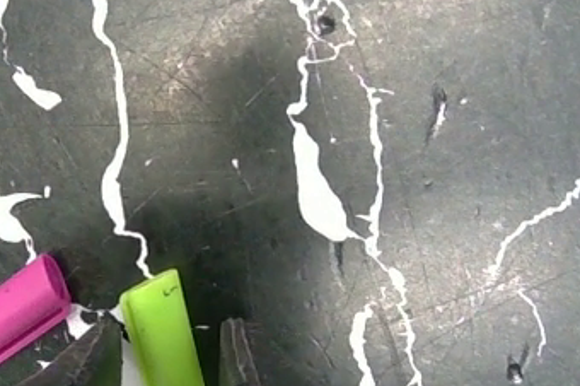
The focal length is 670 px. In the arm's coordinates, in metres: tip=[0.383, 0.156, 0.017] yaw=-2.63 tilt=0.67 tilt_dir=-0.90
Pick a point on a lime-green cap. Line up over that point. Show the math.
Lime-green cap: pixel (154, 306)
Going straight down, the gripper lands at: (169, 333)
Gap right in the picture ≈ -0.003 m
Gap up in the picture ≈ 0.007 m
Picture right, in the arm's axes = (cos(yaw), sin(yaw)) = (cos(-2.63), sin(-2.63)) = (-0.872, -0.490)
Picture up, in the arm's axes = (-sin(yaw), cos(yaw)) = (0.490, -0.872)
Move = gap right * picture right + gap up * picture up = -0.003 * (-0.872, -0.490) + 0.007 * (0.490, -0.872) = (0.006, -0.005) m
Target = tip + move = (0.383, 0.156) + (0.006, -0.005) = (0.389, 0.151) m
Length of the move = sqrt(0.006^2 + (-0.005)^2) = 0.008 m
Already lined up (within 0.02 m)? 0.008 < 0.02, so yes
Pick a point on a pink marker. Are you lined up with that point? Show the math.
Pink marker: pixel (31, 303)
Going straight down, the gripper lands at: (169, 333)
Gap right in the picture ≈ -0.029 m
Gap up in the picture ≈ 0.008 m
Picture right, in the arm's axes = (cos(yaw), sin(yaw)) = (cos(-2.63), sin(-2.63)) = (-0.872, -0.490)
Picture up, in the arm's axes = (-sin(yaw), cos(yaw)) = (0.490, -0.872)
Move = gap right * picture right + gap up * picture up = -0.029 * (-0.872, -0.490) + 0.008 * (0.490, -0.872) = (0.029, 0.007) m
Target = tip + move = (0.383, 0.156) + (0.029, 0.007) = (0.412, 0.163) m
Length of the move = sqrt(0.029^2 + 0.007^2) = 0.030 m
Lined up (within 0.02 m)? 0.030 >= 0.02, so no
